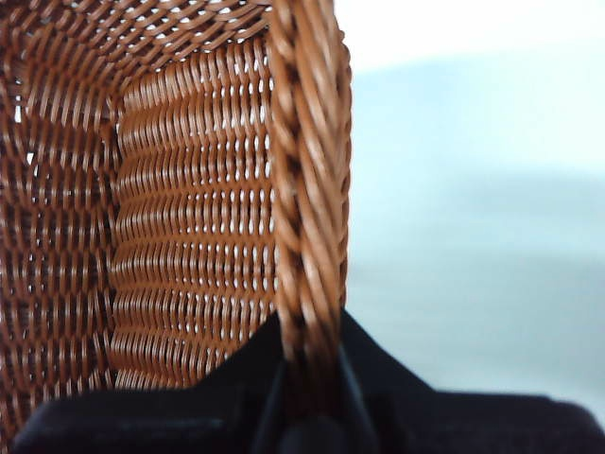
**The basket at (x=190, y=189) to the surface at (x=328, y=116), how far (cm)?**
14 centimetres

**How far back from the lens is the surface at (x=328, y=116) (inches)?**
It's 4 inches away.

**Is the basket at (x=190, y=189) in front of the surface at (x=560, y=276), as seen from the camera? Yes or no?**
Yes.

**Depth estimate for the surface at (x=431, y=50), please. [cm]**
I'd estimate 33 centimetres.

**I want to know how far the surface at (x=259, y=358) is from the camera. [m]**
Maybe 0.09 metres.

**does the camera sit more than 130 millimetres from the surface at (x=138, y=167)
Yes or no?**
Yes.

